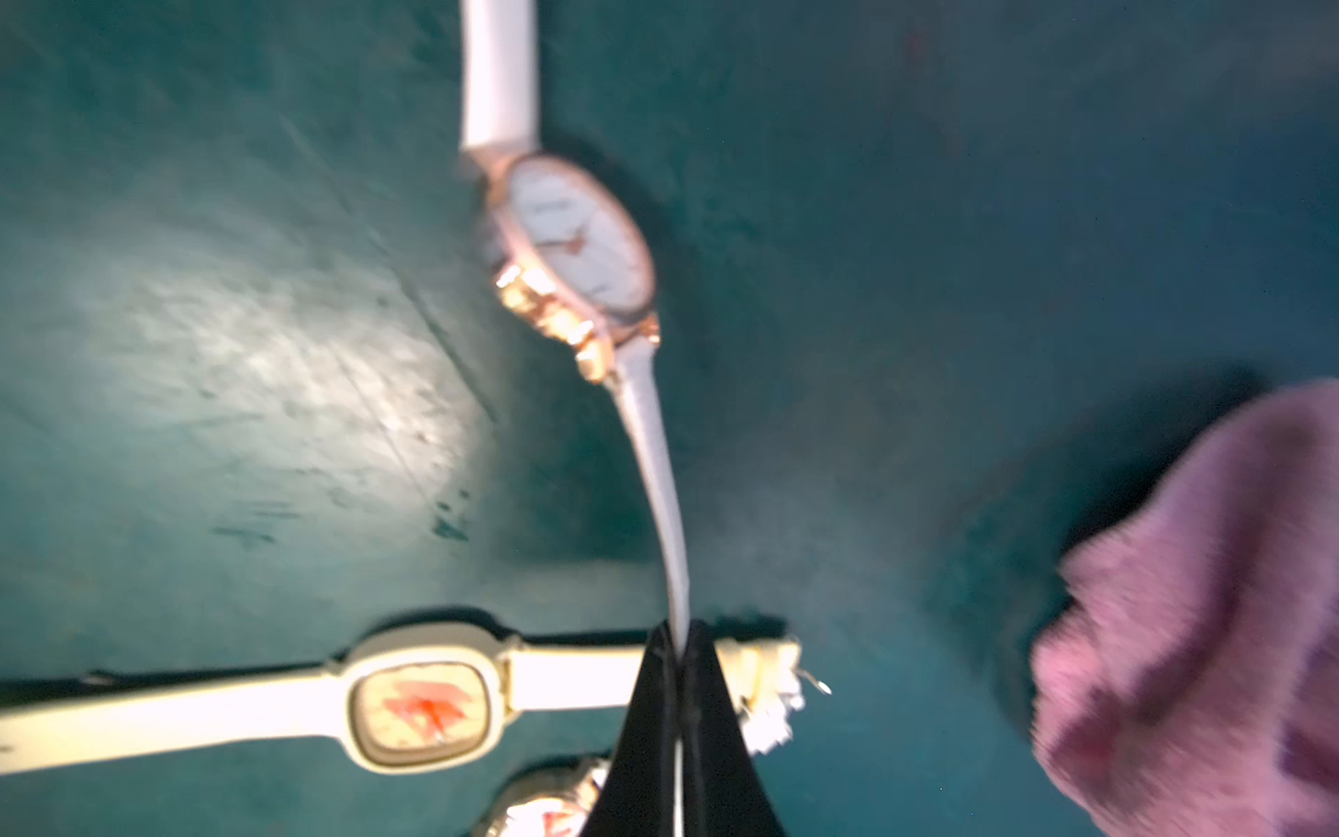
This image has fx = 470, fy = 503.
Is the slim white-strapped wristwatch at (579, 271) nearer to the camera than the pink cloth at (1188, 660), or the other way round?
slim white-strapped wristwatch
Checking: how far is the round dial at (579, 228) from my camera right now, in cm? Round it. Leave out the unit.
8
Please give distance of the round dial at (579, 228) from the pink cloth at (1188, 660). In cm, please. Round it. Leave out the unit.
18
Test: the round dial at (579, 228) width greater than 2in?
no
